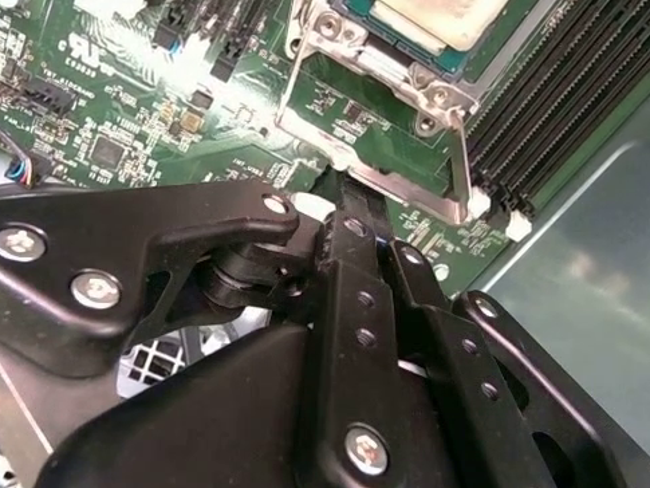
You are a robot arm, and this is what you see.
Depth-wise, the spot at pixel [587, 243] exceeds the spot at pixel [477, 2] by 2.6 centimetres.
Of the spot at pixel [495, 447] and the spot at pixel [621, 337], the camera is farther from the spot at pixel [621, 337].
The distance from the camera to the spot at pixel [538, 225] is 21.9 centimetres.
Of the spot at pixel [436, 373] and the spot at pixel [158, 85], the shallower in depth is the spot at pixel [436, 373].
